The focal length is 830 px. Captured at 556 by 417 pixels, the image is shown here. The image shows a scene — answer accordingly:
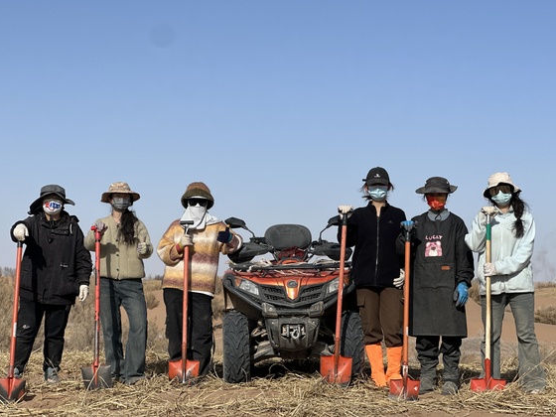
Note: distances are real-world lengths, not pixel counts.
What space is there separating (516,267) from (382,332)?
1.57 m

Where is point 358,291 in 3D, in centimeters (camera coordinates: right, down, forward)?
(86, 88, 887)

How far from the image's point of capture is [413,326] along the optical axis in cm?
854

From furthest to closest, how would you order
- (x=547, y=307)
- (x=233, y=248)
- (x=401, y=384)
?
(x=547, y=307), (x=233, y=248), (x=401, y=384)

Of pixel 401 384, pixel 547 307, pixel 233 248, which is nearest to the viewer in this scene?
pixel 401 384

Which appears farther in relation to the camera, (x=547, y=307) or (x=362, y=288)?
(x=547, y=307)

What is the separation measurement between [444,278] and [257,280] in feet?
6.47

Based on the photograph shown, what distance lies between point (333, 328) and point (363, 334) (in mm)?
381

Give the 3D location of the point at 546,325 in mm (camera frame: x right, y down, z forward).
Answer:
(6203, 2695, 19176)

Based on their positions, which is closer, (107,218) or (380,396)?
(380,396)

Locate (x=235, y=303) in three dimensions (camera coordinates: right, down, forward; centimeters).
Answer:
(-46, 104, 910)

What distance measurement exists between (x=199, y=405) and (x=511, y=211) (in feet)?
12.1

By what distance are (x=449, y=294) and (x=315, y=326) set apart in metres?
1.43

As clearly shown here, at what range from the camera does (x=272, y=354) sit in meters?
9.05

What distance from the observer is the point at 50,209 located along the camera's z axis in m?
9.27

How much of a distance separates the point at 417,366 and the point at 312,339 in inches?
122

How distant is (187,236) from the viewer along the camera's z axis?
8986 mm

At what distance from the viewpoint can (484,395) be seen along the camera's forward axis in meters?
7.85

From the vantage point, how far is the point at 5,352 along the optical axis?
1267 cm

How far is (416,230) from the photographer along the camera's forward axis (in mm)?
8658

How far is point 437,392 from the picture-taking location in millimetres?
8539

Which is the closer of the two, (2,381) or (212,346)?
(2,381)

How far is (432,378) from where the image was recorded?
8.61 m
